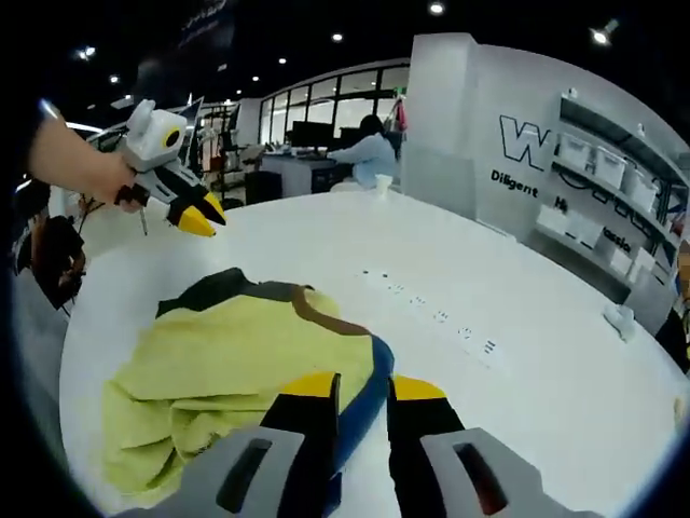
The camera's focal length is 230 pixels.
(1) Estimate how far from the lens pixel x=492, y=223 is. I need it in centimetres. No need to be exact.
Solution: Roughly 209 cm from the viewpoint.
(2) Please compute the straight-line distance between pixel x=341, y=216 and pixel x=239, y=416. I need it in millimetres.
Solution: About 548 mm, straight-line.
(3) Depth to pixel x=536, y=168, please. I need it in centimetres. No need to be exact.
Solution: It's 155 cm away.
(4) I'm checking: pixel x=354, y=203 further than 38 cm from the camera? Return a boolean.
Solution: true
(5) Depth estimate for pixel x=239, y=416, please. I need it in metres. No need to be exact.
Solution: That's 0.13 m.
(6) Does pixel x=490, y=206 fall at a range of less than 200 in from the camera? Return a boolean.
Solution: true
